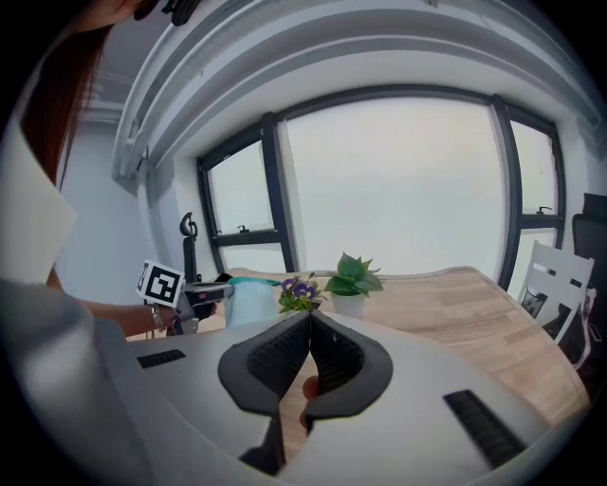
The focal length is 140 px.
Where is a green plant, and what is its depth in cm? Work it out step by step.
Position in the image: (353, 279)
Endpoints: (335, 272), (381, 283)
Apparent span = √((381 − 335)² + (283 − 272)²) = 47 px
True span ≈ 11.7 cm
Distance = focal length × true span ÷ apparent span = 140 × 11.7 ÷ 47 = 34.9 cm
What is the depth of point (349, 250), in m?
0.963
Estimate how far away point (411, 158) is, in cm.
68.9
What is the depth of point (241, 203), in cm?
113.4
